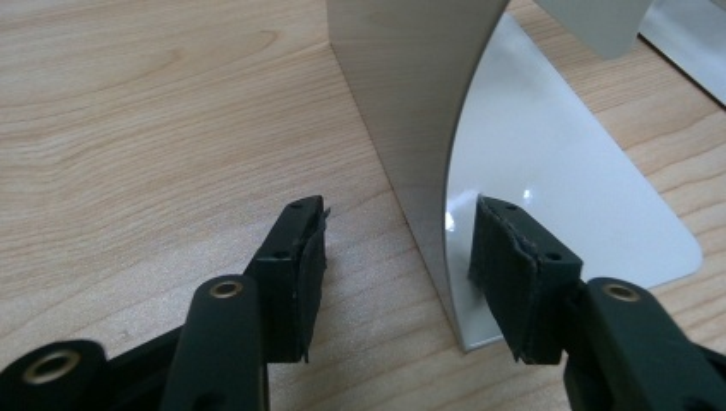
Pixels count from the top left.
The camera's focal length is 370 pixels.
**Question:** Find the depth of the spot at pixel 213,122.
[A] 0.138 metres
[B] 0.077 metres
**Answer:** [A]

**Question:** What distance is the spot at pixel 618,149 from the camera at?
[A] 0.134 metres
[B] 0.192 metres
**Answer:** [A]

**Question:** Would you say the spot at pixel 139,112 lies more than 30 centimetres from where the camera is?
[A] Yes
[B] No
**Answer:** [B]

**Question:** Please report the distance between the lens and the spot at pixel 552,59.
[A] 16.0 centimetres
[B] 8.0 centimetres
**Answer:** [A]

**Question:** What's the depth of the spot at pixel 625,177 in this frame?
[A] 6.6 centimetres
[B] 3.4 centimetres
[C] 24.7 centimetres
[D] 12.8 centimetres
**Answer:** [D]

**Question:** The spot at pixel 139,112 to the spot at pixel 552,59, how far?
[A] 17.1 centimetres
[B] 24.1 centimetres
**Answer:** [A]

